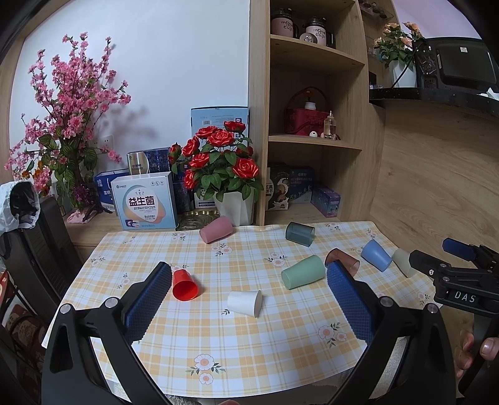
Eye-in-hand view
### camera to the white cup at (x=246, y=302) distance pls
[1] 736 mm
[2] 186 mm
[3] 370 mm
[3] 370 mm

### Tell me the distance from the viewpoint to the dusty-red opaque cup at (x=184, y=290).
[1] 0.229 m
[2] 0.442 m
[2] 0.442 m

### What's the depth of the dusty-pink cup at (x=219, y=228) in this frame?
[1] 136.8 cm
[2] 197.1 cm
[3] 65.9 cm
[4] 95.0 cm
[3] 65.9 cm

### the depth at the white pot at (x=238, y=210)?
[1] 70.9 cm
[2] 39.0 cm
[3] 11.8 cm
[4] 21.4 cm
[1] 70.9 cm

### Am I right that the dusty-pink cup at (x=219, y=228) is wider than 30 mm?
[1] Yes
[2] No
[1] Yes

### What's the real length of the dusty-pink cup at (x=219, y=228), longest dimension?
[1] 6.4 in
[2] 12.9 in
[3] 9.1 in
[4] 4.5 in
[4] 4.5 in

